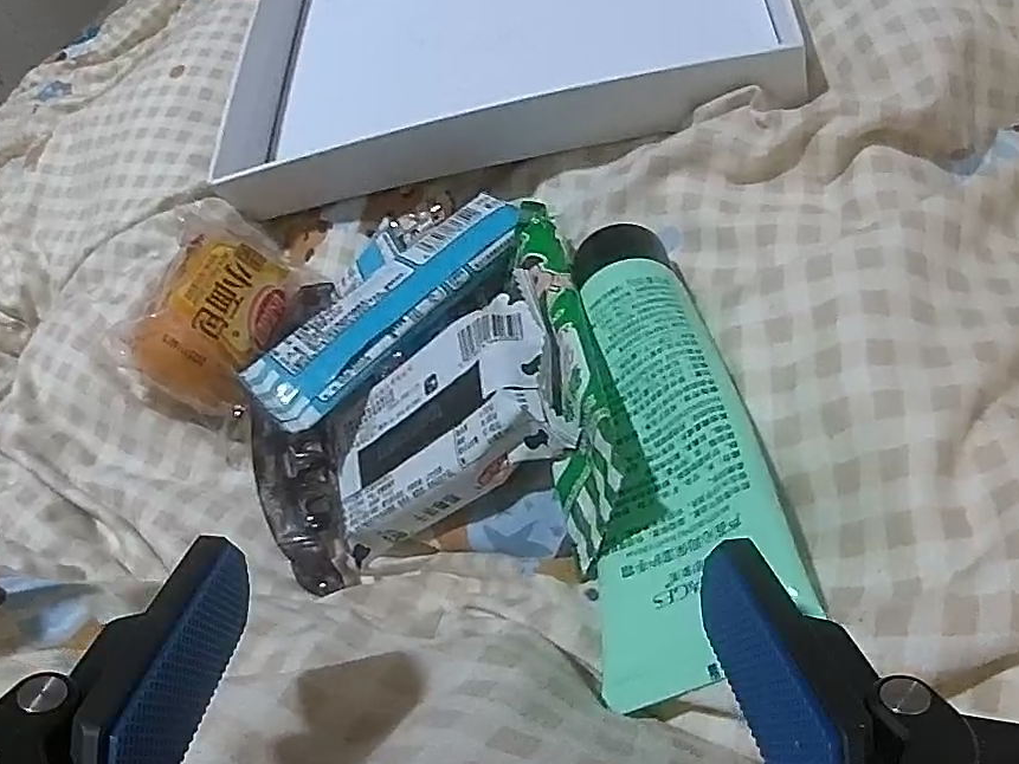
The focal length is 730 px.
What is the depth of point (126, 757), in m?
0.065
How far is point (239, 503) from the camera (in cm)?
23.4
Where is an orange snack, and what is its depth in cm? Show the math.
Pixel: (219, 304)
Edge pixels: (172, 394), (249, 243)
Apparent size = sqrt((249 - 172)^2 + (394 - 243)^2) = 169 px
Real size: about 5.8 cm
Distance from the camera = focal length * real size / apparent size = 730 * 5.8 / 169 = 25.1 cm
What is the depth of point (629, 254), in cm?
21.6
